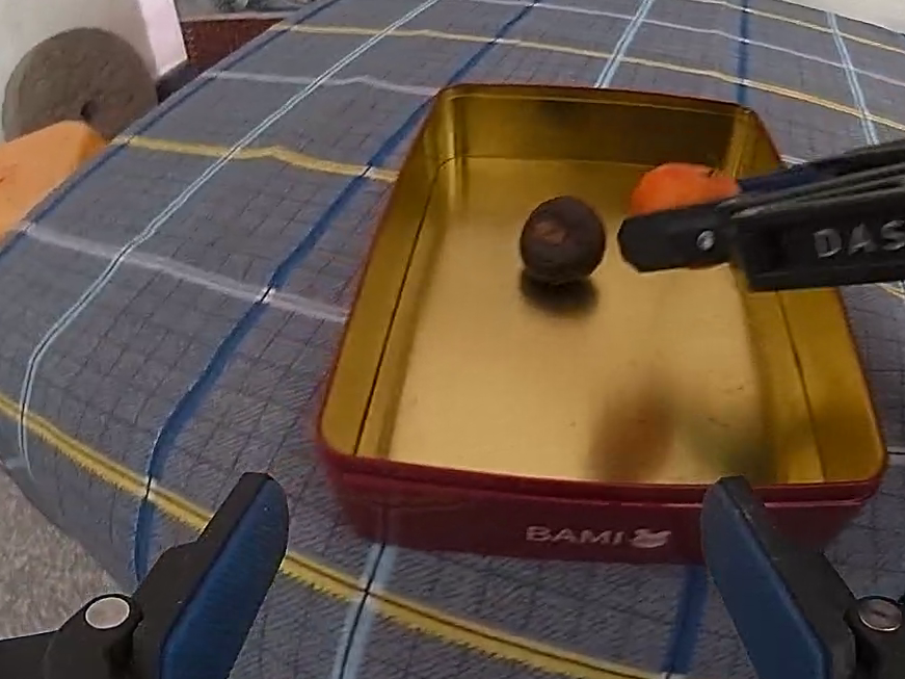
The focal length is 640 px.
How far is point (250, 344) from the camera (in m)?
0.27
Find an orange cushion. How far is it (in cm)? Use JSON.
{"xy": [6, 179], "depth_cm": 70.2}
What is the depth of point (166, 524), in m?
0.21
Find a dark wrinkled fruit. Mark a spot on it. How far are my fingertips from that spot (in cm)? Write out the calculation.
Where the fingertips would meet: at (489, 476), depth ≈ 13.1 cm
Dark wrinkled fruit: at (560, 245), depth ≈ 27.7 cm
Ahead = object depth − fingertip depth = 27.7 − 13.1 = 14.6 cm
Right of the fingertips ≈ 3.1 cm
Down from the fingertips ≈ -6.2 cm
Straight-line distance = √(ahead² + right² + down²) = √(14.6² + 3.1² + (-6.2)²) = 16.2 cm
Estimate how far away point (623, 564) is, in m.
0.20
